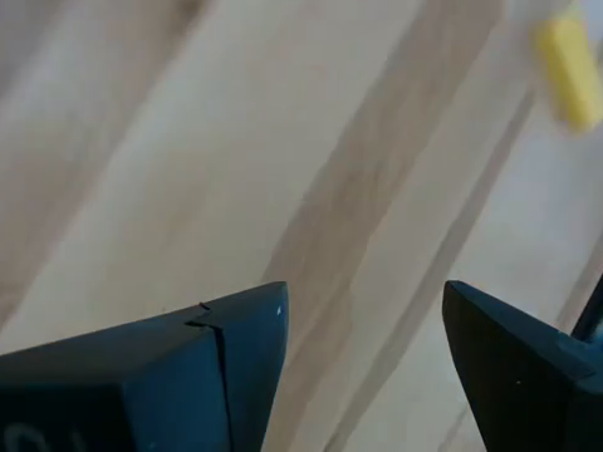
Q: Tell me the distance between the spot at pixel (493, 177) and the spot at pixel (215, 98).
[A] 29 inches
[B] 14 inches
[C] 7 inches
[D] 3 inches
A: C
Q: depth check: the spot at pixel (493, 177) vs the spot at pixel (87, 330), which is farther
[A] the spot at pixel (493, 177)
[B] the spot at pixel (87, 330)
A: A
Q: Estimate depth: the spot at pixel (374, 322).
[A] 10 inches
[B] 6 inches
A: A
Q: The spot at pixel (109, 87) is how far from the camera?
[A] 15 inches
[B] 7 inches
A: B
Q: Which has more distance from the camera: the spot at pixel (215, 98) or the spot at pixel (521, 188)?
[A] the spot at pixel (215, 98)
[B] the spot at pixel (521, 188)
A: B
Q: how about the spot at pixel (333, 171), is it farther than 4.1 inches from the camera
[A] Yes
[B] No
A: A
